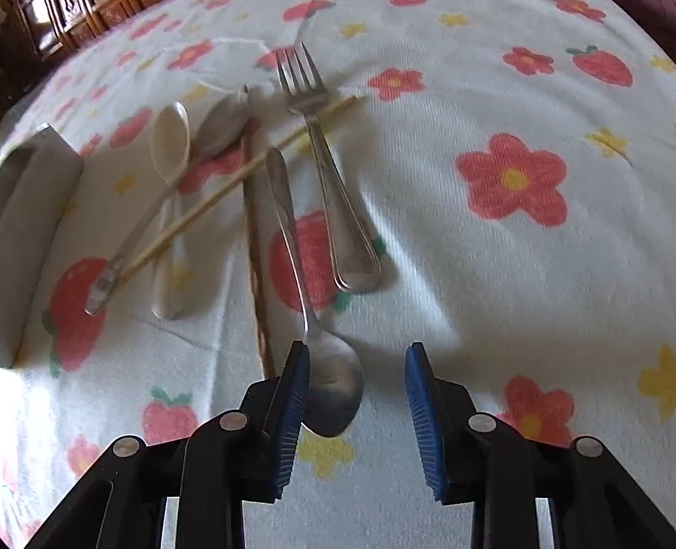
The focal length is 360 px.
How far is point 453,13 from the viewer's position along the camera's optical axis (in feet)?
0.752

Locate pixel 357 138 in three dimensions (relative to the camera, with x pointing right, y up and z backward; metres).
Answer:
(0.010, 0.073, -0.185)

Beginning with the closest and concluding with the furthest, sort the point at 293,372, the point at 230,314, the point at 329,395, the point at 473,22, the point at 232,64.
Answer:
the point at 293,372 → the point at 329,395 → the point at 230,314 → the point at 473,22 → the point at 232,64

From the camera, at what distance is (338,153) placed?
18.4 centimetres

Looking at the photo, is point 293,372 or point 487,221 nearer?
point 293,372

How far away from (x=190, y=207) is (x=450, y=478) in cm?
18.9

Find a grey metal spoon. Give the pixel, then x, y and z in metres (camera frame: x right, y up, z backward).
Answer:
(219, 134), at (-0.076, 0.088, -0.208)

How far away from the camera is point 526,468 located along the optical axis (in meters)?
0.060

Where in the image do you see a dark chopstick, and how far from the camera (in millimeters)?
(254, 245), 172 millimeters

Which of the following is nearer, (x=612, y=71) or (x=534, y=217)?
(x=534, y=217)

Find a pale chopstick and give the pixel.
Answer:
(226, 181)

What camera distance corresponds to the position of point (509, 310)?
0.129m

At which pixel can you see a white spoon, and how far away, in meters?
(172,198), 0.205 meters

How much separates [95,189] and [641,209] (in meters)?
0.365

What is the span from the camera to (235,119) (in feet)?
0.684

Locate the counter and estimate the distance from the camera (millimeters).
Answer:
(477, 280), 137 millimeters

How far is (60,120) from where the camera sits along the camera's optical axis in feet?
1.191

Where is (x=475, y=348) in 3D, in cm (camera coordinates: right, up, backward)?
(5.1, -2.8, -12.6)

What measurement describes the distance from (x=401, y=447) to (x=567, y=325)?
0.259ft

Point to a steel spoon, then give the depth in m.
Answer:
(336,386), 0.129 m

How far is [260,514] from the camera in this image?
11.8 cm

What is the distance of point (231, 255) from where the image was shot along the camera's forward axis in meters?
0.173

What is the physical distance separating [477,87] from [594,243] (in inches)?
4.58
